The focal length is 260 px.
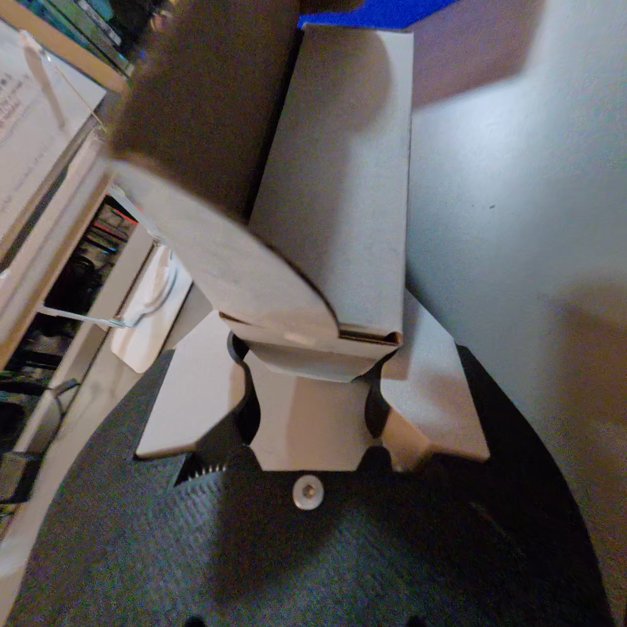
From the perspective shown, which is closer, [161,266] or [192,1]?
[192,1]

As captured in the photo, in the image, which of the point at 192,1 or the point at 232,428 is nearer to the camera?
the point at 192,1

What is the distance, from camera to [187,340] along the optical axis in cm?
9.4

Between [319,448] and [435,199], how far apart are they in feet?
0.606

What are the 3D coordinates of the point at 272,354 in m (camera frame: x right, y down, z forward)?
(-0.017, 0.017, 0.108)

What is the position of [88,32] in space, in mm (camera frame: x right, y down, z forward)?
(-2916, -3639, 3406)

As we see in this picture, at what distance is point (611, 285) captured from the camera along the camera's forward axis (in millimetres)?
116

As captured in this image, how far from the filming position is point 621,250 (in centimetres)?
11.9

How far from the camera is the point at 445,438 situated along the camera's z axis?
0.209ft

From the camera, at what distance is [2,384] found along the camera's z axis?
1.437 m

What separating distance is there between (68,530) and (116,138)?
67 mm

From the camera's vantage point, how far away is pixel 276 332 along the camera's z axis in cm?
8.4

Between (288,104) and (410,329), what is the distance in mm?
94

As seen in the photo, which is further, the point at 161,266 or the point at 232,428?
the point at 161,266

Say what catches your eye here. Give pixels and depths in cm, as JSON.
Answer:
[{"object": "mailer box", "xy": [339, 169], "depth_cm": 9.0}, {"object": "grey table", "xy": [508, 203], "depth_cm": 15.4}]

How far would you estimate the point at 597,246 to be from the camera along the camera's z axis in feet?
0.406

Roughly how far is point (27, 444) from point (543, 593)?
0.721m

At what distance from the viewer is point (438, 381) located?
7.9 centimetres
